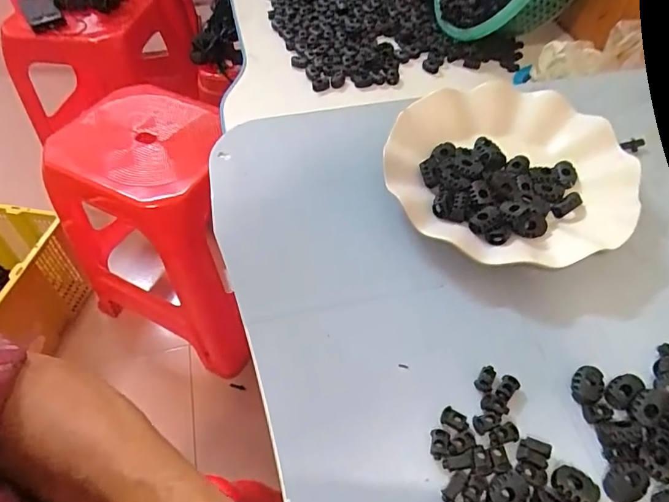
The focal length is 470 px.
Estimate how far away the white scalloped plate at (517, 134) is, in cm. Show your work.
Endpoints: (384, 171), (642, 171)
Physical span ≈ 19.3 cm
Apparent span = 642 − 384 = 258 px
Distance from the camera = focal length × physical span ÷ apparent span = 470 × 19.3 ÷ 258 = 35.2 cm
